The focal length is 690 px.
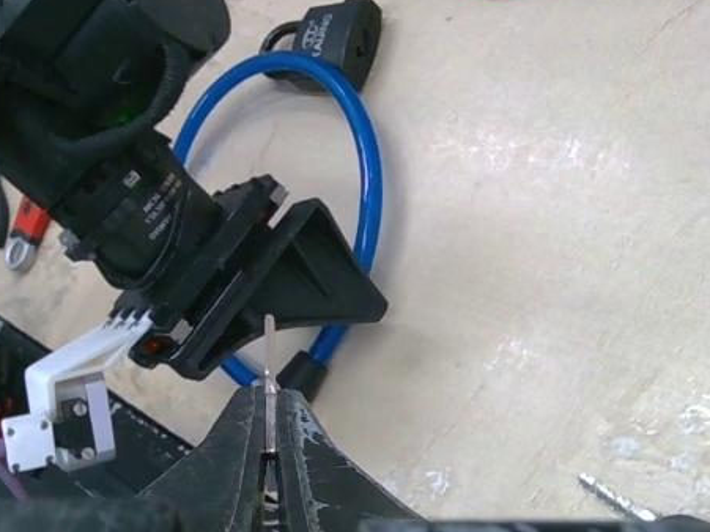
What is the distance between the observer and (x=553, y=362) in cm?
33.2

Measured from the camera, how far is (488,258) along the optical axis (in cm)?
36.3

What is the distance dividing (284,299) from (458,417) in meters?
0.106

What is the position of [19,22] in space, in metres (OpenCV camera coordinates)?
(-0.110, -0.080, 0.215)

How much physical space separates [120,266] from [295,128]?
0.673 ft

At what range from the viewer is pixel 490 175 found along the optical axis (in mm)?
378

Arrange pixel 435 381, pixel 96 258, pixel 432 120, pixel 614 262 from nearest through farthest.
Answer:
pixel 96 258 → pixel 614 262 → pixel 435 381 → pixel 432 120

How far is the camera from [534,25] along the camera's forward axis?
39.3cm

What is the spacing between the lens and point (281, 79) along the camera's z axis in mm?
475

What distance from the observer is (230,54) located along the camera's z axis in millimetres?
512

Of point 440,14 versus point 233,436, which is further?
point 440,14

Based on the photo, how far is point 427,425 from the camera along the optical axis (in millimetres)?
351

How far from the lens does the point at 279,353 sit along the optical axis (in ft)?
1.338

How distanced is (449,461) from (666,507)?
0.312 ft

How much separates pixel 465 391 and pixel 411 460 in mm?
45

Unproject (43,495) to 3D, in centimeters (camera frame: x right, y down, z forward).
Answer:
(-22.3, 16.4, 46.2)

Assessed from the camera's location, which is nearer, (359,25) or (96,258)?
(96,258)

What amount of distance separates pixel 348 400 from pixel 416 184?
0.128 meters

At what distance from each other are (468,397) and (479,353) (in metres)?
0.023

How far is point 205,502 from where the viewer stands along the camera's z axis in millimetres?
80

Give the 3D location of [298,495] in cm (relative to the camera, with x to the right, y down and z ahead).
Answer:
(-0.7, 2.9, 8.4)

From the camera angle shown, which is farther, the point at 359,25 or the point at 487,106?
the point at 359,25

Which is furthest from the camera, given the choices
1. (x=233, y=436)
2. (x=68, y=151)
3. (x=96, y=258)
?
(x=96, y=258)
